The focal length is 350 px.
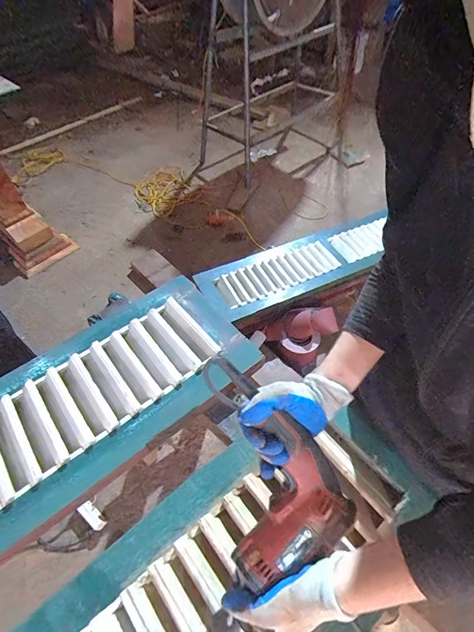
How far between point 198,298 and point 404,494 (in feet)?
1.647

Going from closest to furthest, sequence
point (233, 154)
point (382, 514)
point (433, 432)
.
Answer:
point (433, 432) < point (382, 514) < point (233, 154)

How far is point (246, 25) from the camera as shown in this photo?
165.7 cm

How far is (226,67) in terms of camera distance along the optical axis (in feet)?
6.512

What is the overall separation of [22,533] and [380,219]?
1750mm

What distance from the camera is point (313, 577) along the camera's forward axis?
356mm

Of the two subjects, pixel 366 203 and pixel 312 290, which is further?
pixel 366 203

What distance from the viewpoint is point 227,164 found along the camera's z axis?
2.397 meters

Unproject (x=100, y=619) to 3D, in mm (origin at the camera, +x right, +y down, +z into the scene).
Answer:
(-168, 372, 426)

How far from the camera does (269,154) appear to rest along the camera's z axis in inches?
92.49

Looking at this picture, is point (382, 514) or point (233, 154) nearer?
point (382, 514)

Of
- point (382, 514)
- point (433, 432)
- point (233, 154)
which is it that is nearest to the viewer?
point (433, 432)

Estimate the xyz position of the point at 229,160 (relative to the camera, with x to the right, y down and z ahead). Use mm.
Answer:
(-53, -1078, 2405)

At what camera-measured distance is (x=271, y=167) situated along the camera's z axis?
91.55 inches

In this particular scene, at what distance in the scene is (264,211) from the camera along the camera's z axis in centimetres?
220.7

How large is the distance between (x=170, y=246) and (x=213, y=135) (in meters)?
0.857

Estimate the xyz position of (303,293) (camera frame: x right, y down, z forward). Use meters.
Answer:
(0.280, -0.094, 1.455)

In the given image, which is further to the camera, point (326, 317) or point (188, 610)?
point (326, 317)

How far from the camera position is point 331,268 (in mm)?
1506

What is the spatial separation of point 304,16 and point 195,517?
89.55 inches

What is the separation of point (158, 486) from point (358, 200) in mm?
1894

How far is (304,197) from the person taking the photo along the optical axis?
211.9 centimetres

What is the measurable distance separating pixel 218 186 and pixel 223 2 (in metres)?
0.876
